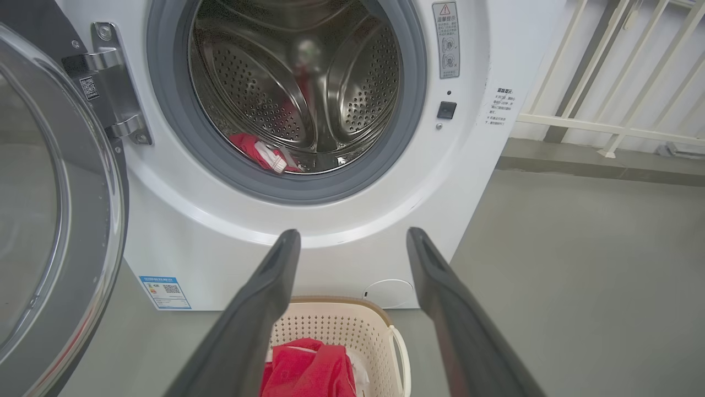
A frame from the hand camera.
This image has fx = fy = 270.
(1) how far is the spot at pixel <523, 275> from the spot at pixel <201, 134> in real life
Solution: Measured point to point, the spot at pixel <201, 134> and the spot at pixel <523, 275> are 88.5 cm apart.
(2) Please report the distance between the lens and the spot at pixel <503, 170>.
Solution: In camera coordinates, the spot at pixel <503, 170> has a depth of 134.2 cm.
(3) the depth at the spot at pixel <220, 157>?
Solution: In this image, the depth of the spot at pixel <220, 157> is roughly 39.1 cm.
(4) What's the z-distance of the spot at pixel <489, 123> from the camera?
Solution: From the viewpoint of this photo, the spot at pixel <489, 123> is 36.4 cm away.
